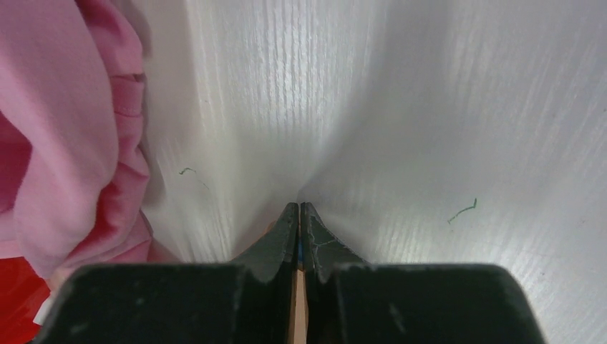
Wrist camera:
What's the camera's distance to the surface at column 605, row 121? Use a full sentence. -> The distance from the camera to the surface at column 605, row 121 comes out to 9.8 cm.
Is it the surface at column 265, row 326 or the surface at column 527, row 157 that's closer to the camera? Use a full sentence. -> When the surface at column 265, row 326 and the surface at column 527, row 157 are compared by distance to the camera, the closer is the surface at column 265, row 326.
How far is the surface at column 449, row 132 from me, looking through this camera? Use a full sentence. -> From where the picture was taken, the surface at column 449, row 132 is about 11.4 cm away.
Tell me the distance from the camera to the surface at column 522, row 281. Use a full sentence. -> The surface at column 522, row 281 appears at a camera distance of 14.4 cm.
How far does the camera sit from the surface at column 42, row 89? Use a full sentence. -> From where the picture was taken, the surface at column 42, row 89 is about 8.7 cm away.
